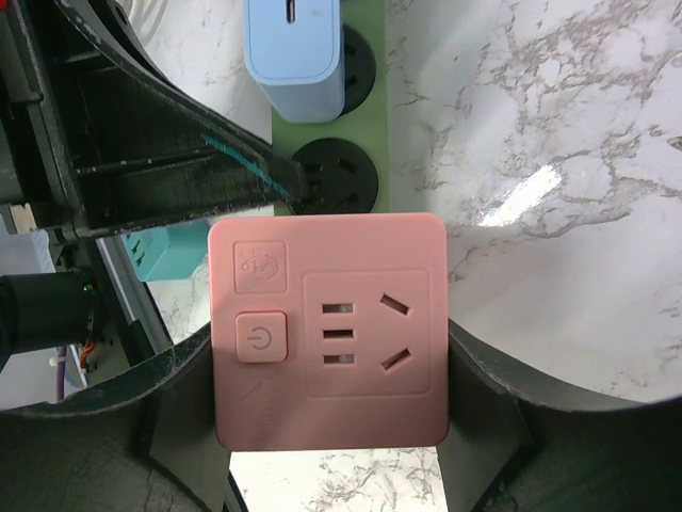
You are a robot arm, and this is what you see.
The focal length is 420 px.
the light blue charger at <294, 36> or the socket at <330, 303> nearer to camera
The socket.
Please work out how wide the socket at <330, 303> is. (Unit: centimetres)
Around 5.8 centimetres.
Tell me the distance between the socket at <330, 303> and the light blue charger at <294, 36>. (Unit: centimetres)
Around 8.7 centimetres.
